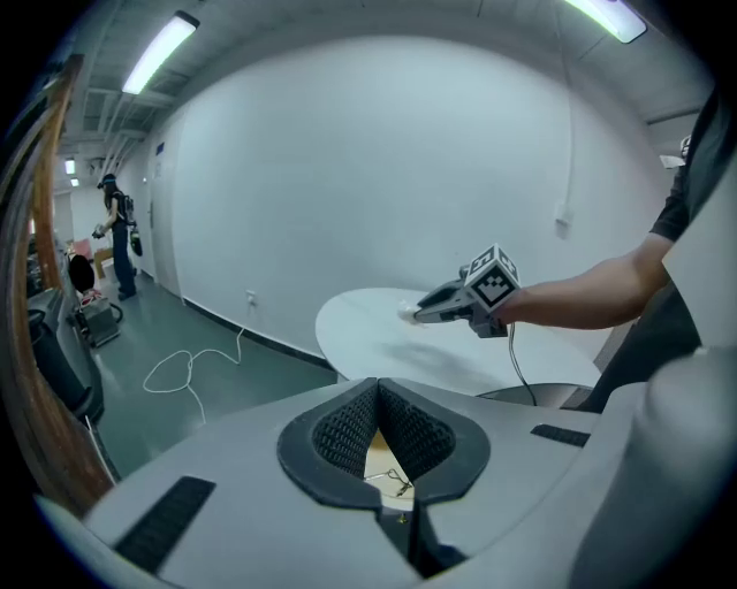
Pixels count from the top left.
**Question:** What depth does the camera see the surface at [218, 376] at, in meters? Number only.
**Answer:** 0.892

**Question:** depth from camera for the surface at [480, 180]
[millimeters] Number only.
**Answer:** 653

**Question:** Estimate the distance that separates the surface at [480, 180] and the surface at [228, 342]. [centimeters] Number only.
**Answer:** 203.1

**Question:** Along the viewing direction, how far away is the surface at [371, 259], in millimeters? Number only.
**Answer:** 887

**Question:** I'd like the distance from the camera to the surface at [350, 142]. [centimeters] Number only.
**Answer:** 70.1

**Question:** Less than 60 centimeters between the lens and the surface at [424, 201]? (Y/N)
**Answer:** N.

